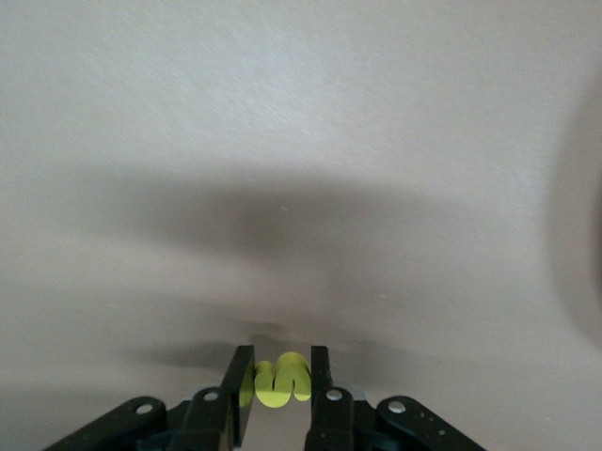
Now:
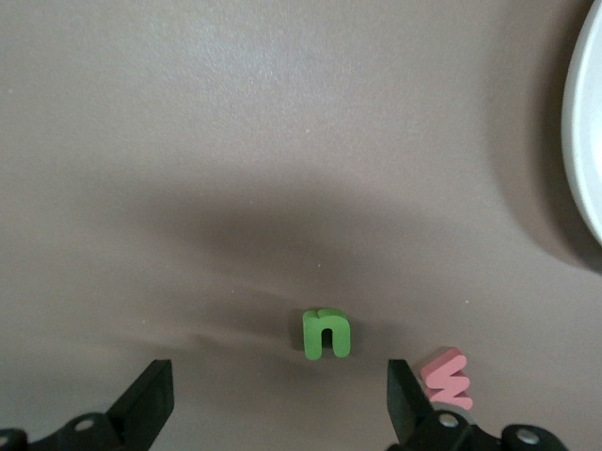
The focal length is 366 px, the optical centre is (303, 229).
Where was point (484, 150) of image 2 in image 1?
[549, 284]
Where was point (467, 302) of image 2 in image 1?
[546, 419]
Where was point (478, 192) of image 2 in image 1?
[546, 321]
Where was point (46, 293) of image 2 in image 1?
out of view
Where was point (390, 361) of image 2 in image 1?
on the gripper
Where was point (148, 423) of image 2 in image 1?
on the gripper
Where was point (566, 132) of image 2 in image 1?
out of view
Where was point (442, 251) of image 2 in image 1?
[517, 378]
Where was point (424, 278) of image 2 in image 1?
[502, 404]
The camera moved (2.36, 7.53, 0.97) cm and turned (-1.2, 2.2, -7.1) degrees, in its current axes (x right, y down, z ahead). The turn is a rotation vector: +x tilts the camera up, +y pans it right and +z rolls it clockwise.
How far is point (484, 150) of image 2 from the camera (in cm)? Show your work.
In image 1: (549, 284)
Lens distortion: small
With the camera's turn undone = (549, 284) rotated by (1.2, -2.2, 7.1) degrees = (520, 303)
Parallax in y = 303 - 150 = 153 px
Pixels from centre = 303 - 229 = 74 px
Depth = (focal length * move down - pixels from centre * move ahead) / parallax = (366 * 7.53 - 74 * 0.97) / 153 = (2755.98 - 71.78) / 153 = 2684.2 / 153 = 17.5 cm
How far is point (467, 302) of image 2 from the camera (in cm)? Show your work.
In image 1: (546, 419)
Lens distortion: small
With the camera's turn undone = (546, 419) rotated by (1.2, -2.2, 7.1) degrees = (500, 432)
Parallax in y = 432 - 302 = 130 px
Pixels from centre = 432 - 229 = 203 px
Depth = (focal length * move down - pixels from centre * move ahead) / parallax = (366 * 7.53 - 203 * 0.97) / 130 = (2755.98 - 196.91) / 130 = 2559.07 / 130 = 19.7 cm
